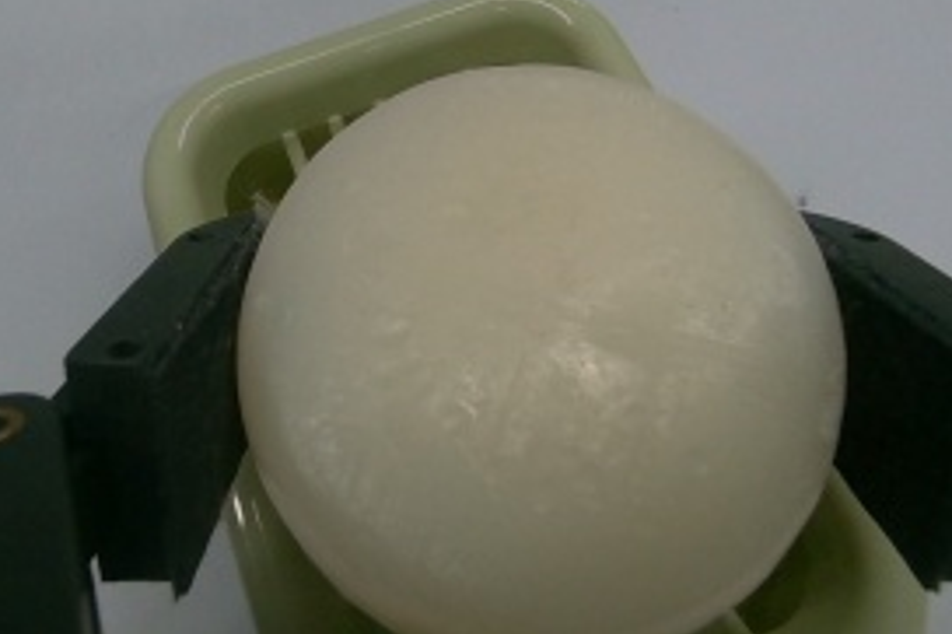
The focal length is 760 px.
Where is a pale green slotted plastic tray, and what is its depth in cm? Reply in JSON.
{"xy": [236, 138], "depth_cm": 13.1}
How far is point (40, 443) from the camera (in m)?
0.06
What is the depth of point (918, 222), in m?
0.15
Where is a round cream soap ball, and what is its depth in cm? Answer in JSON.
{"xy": [540, 334], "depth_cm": 7.0}
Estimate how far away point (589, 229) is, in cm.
7.4
